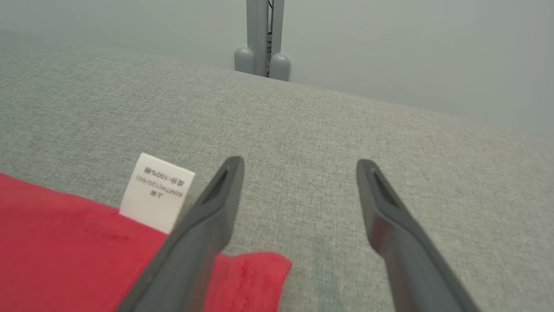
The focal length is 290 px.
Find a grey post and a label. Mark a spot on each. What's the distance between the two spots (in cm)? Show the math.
Grey post: pixel (260, 7), depth ≈ 49.9 cm
Label: pixel (157, 192), depth ≈ 12.8 cm
Gap across the image ≈ 26.7 cm
Depth gap = 49.9 - 12.8 = 37.1 cm
Straight-line distance = sqrt(gap across the image^2 + depth gap^2) = sqrt(26.7^2 + 37.1^2) = 45.7 cm
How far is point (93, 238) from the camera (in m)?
0.125
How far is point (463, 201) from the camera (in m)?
0.184
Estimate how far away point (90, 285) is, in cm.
11.1
